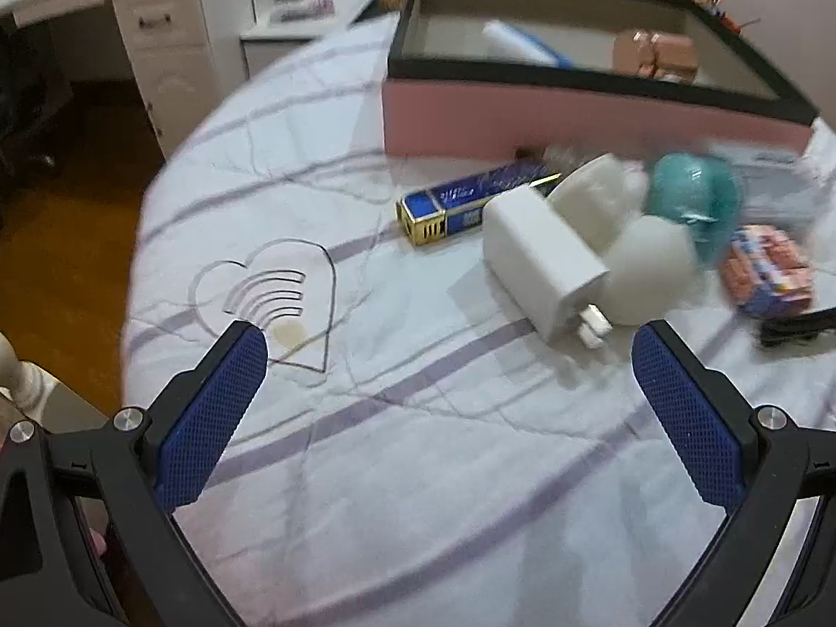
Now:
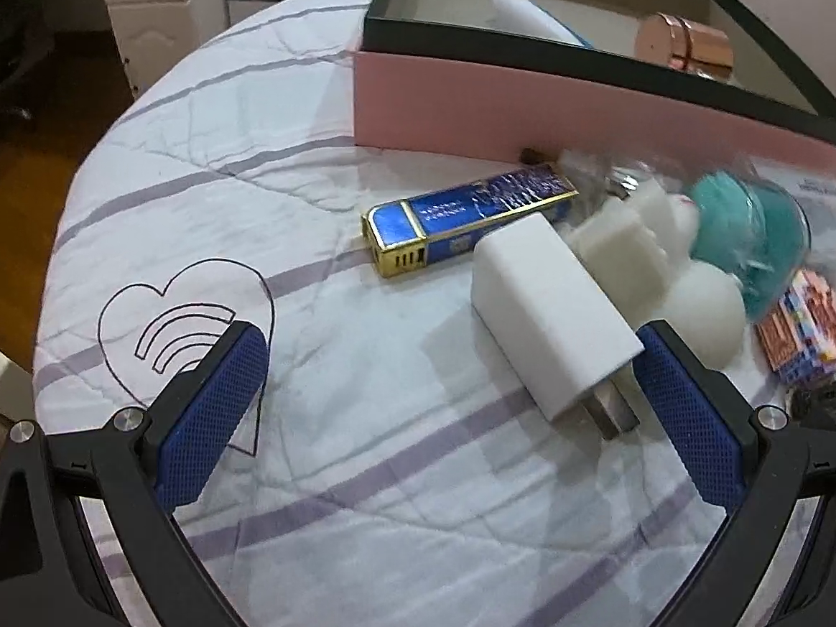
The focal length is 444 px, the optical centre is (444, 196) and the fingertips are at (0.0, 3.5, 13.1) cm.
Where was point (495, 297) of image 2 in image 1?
[498, 247]
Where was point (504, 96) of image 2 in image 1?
[498, 108]
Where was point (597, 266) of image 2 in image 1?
[567, 217]
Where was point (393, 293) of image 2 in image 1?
[424, 256]
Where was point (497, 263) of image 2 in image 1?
[498, 218]
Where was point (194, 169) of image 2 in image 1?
[259, 178]
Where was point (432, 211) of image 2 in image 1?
[449, 194]
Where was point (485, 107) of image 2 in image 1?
[484, 117]
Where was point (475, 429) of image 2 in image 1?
[490, 345]
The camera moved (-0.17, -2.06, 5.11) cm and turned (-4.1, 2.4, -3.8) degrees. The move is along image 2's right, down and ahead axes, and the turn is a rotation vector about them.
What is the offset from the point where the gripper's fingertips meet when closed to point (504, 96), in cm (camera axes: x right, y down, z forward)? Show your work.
Match in image 1: (498, 108)
Lens distortion: small
With the camera's turn undone = (498, 108) rotated by (4.1, -2.4, 3.8) degrees = (487, 78)
Disparity in y = 78 - 96 = -18 px
Pixels from centre = 78 - 196 = -118 px
Depth = (focal length × move down - pixels from centre × move ahead) / disparity = (444 × (-2.06) - (-118) × 5.11) / (-18) = (-914.64 - (-602.98)) / (-18) = -311.66 / (-18) = 17.3 cm
Right of the camera = (x - centre x) × depth / focal length = (504 - 444) × 17.3 / 444 = 2.3 cm
Down from the camera = (y - centre y) × depth / focal length = (96 - 196) × 17.3 / 444 = -3.9 cm
Offset = (right, down, depth) - fingertips = (2.3, -3.9, 17.3) - (0.0, 3.5, 13.1) = (2.3, -7.4, 4.2) cm
Between the fingers? no
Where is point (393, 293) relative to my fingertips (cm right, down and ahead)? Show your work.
Match in image 1: (424, 256)
Lens distortion: small
With the camera's turn undone = (424, 256) rotated by (4.1, -2.4, 3.8) degrees = (403, 222)
Disparity in y = 222 - 293 = -71 px
Pixels from centre = 222 - 196 = 26 px
Depth = (focal length × move down - pixels from centre × move ahead) / disparity = (444 × (-2.06) - 26 × 5.11) / (-71) = (-914.64 - 132.86) / (-71) = -1047.5 / (-71) = 14.8 cm
Right of the camera = (x - centre x) × depth / focal length = (393 - 444) × 14.8 / 444 = -1.7 cm
Down from the camera = (y - centre y) × depth / focal length = (293 - 196) × 14.8 / 444 = 3.2 cm
Offset = (right, down, depth) - fingertips = (-1.7, 3.2, 14.8) - (0.0, 3.5, 13.1) = (-1.7, -0.3, 1.7) cm
Between the fingers? no
